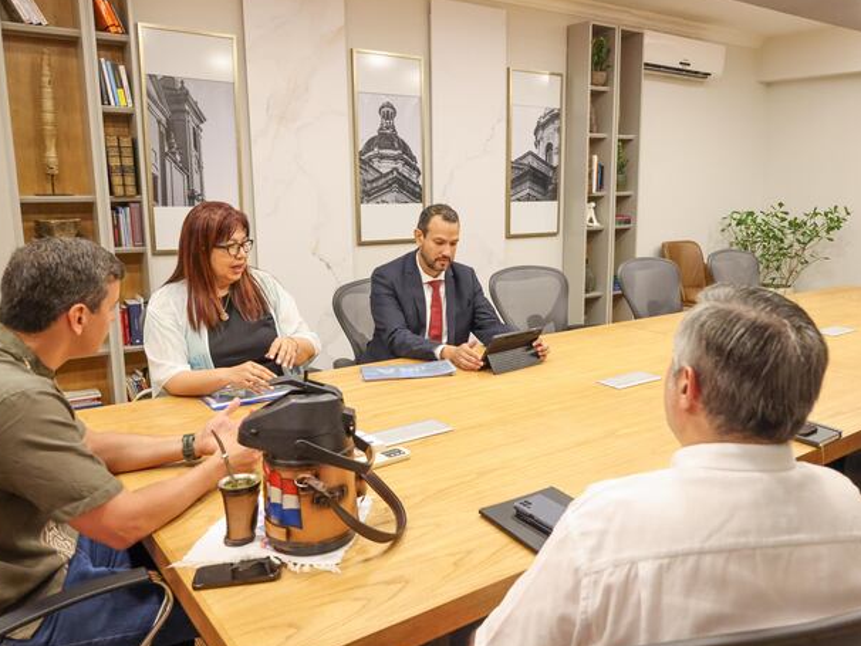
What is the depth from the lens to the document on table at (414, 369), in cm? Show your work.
Opposite edges: (360, 373), (455, 367)
Real size across the view: about 32.8 cm
Apparent size = sqrt((455 - 360)^2 + (373 - 367)^2) = 95 px
Focal length: about 720 px
Distance from the camera = focal length * real size / apparent size = 720 * 32.8 / 95 = 248.6 cm
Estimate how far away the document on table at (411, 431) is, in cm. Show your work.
Opposite edges: (365, 440), (450, 425)
Real size across the view: about 22.5 cm
Apparent size = sqrt((450 - 365)^2 + (440 - 425)^2) = 86 px
Distance from the camera = focal length * real size / apparent size = 720 * 22.5 / 86 = 188.4 cm
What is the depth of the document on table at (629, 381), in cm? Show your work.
Opposite edges: (603, 385), (657, 374)
Real size across the view: about 18.5 cm
Apparent size = sqrt((657 - 603)^2 + (385 - 374)^2) = 55 px
Distance from the camera = focal length * real size / apparent size = 720 * 18.5 / 55 = 242.2 cm
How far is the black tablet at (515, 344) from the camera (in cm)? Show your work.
Opposite edges: (485, 347), (541, 333)
Real size across the view: about 20.5 cm
Apparent size = sqrt((541 - 485)^2 + (347 - 333)^2) = 58 px
Distance from the camera = focal length * real size / apparent size = 720 * 20.5 / 58 = 254.5 cm
